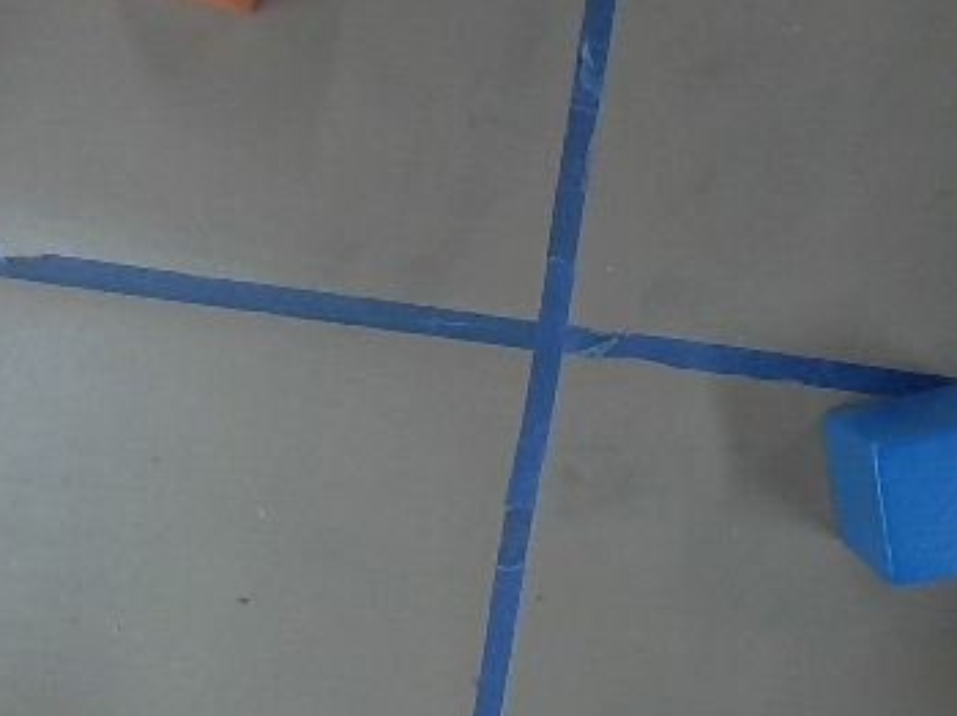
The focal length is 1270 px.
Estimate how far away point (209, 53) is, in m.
0.418
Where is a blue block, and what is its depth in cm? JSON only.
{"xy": [931, 468], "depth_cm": 39.9}
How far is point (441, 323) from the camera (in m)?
0.438
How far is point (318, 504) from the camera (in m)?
0.451
